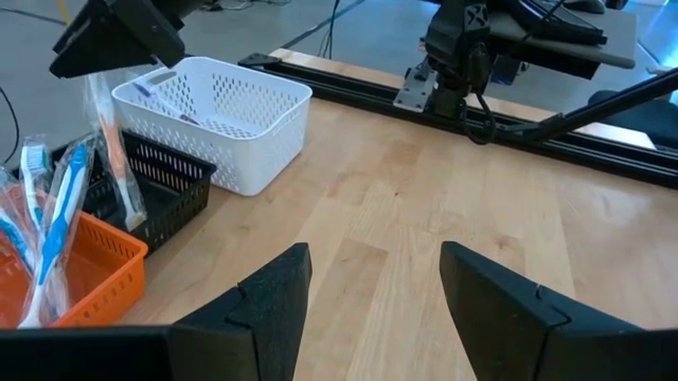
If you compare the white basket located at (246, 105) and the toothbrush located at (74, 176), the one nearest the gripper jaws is the toothbrush.
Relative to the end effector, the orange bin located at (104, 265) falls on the left.
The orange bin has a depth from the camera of 29.3 cm.
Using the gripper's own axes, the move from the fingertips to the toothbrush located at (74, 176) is 23.4 cm to the left, 2.8 cm down and 17.4 cm forward.
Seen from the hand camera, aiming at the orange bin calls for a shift down.
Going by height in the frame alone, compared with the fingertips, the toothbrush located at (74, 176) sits higher.
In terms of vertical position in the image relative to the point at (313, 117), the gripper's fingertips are further down.
